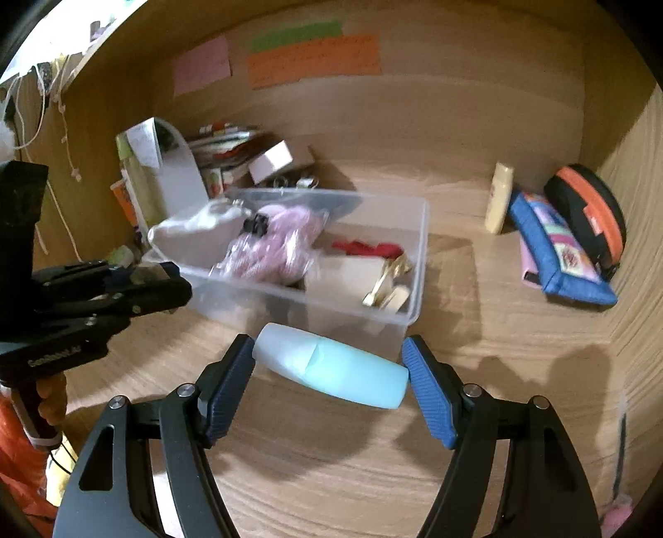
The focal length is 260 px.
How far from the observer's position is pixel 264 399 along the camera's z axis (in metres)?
0.179

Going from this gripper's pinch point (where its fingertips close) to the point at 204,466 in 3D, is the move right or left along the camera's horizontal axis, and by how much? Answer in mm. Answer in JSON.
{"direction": "left", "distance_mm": 32}

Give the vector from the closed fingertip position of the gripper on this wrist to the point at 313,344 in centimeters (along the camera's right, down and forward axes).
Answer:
(-0.7, -0.6, -1.8)

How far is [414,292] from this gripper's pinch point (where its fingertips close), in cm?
6.2

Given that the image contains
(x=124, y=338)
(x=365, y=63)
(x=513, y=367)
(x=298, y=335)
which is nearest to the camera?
(x=298, y=335)

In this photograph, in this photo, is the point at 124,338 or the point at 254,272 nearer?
the point at 254,272

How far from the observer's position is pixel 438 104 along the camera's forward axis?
26.6cm

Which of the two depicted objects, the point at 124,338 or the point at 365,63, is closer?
the point at 124,338

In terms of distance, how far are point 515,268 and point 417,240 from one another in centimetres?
13.7

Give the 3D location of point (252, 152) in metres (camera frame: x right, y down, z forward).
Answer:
(-0.112, -0.184, 0.340)

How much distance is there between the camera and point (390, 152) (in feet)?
1.105

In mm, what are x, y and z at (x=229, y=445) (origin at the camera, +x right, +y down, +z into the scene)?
(-72, 126, 149)

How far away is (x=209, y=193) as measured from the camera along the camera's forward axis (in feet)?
1.120

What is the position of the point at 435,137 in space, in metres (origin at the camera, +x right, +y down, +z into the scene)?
(0.152, -0.193, 0.299)

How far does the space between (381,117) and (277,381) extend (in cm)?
34.8

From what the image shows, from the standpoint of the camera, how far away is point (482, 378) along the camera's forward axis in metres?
0.167

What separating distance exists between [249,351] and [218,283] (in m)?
0.096

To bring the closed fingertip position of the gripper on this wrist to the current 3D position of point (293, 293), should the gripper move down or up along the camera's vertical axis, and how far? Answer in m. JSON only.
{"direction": "up", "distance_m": 0.025}

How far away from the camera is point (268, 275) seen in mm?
176

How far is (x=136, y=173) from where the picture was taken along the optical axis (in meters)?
0.303

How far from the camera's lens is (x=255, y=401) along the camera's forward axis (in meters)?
0.178

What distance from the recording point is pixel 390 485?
12.0 cm

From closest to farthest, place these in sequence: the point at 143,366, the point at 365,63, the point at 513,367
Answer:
the point at 513,367 → the point at 143,366 → the point at 365,63

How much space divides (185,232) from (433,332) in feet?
0.777

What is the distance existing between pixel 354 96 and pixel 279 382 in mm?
362

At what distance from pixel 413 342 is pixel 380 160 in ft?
1.043
